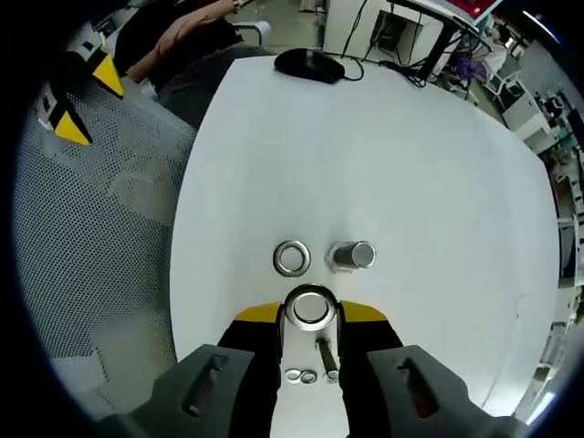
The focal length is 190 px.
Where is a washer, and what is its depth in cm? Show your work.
Pixel: (290, 244)
Edges: (273, 258), (310, 258)
Span in pixels = 310 − 273 = 37 px
Real span ≈ 3.7 cm
Depth = focal length × real span / span in pixels = 190 × 3.7 / 37 = 19.0 cm
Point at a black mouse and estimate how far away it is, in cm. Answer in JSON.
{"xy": [301, 63], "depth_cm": 22.3}
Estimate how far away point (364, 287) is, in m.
0.184
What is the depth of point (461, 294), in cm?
18.3
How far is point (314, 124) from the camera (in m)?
0.223
